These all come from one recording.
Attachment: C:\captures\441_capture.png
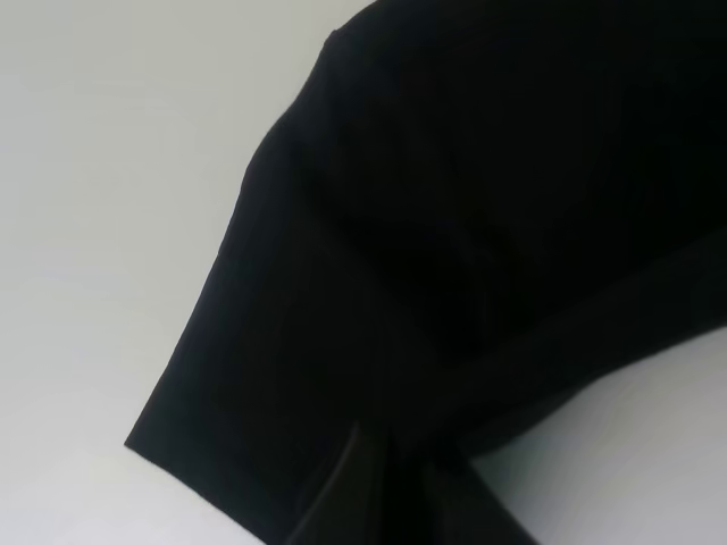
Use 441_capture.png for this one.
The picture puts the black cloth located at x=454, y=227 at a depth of twenty-five centimetres.
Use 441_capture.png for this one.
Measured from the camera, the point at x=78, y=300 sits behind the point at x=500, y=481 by five centimetres.
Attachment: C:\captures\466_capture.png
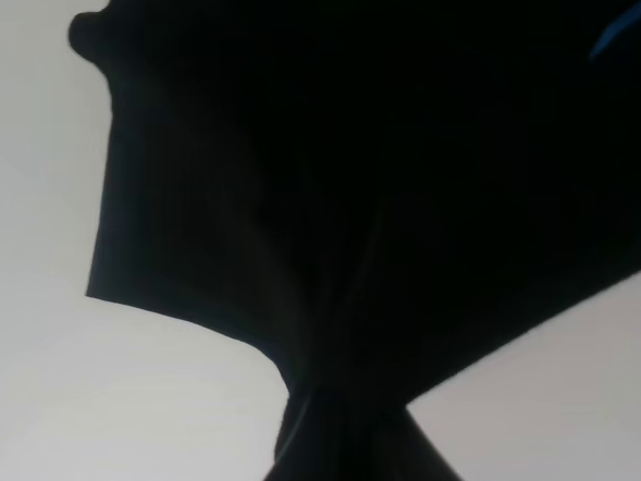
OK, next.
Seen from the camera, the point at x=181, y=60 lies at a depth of twenty-eight centimetres.
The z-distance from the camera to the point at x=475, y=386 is twenty-seven centimetres.
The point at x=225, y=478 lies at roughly thirty centimetres from the camera.
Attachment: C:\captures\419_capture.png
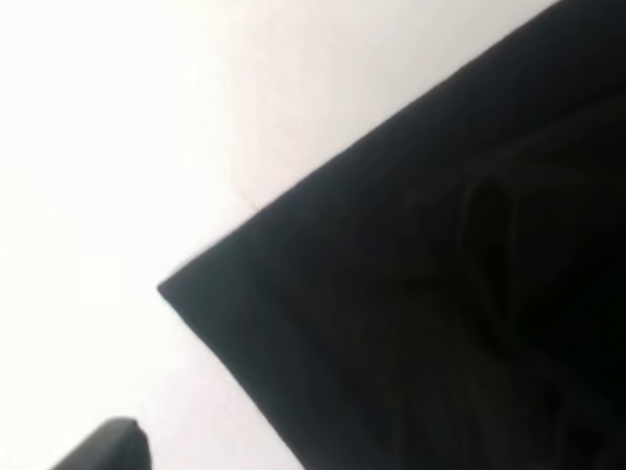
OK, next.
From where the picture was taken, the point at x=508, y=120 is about seventeen centimetres away.
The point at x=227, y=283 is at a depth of eighteen centimetres.
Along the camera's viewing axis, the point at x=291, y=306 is eighteen centimetres out.
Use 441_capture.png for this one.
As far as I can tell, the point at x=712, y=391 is twenty-two centimetres from the camera.
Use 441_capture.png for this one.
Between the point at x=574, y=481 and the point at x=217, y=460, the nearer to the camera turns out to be the point at x=574, y=481.
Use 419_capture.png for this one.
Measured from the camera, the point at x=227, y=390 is nineteen centimetres away.
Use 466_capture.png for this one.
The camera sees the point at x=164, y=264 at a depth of thirty centimetres.
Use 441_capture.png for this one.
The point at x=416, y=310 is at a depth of twenty-five centimetres.
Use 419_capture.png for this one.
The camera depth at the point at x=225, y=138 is seventeen centimetres.
